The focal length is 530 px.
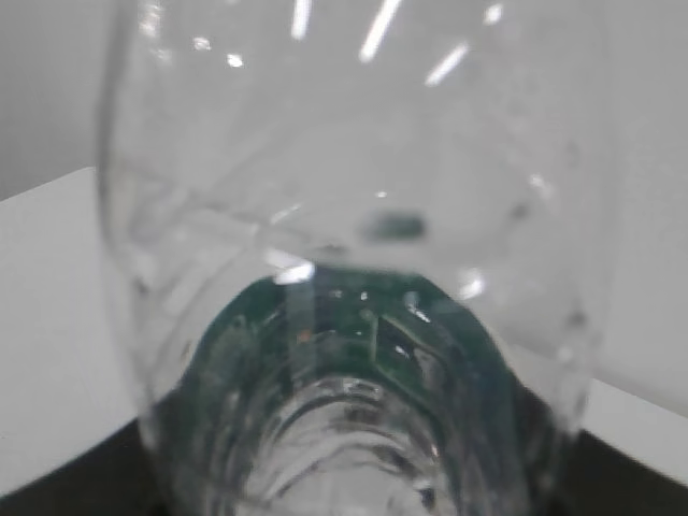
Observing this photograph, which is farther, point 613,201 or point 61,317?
point 61,317

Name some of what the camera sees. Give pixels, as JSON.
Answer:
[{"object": "bottle", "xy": [355, 270]}]

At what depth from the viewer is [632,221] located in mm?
430

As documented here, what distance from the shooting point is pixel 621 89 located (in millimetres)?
377

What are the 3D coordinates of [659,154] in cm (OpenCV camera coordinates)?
(22.7, -6.2, 38.7)

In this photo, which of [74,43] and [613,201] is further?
[74,43]

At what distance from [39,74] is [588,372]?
2.375 ft

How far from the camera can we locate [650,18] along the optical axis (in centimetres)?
33.8

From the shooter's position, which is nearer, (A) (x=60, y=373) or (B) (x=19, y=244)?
(A) (x=60, y=373)

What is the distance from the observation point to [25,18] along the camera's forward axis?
2.060 feet

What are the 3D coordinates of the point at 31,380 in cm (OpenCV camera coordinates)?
(-28.6, 12.8, 48.3)

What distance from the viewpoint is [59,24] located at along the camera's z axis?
0.606 m

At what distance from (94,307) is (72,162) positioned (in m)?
0.286

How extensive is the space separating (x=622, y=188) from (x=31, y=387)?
53.1cm

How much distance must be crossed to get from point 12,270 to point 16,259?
2.1 cm

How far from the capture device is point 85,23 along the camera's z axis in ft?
1.921

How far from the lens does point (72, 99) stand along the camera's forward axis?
67.1cm

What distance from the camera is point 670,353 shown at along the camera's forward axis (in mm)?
480
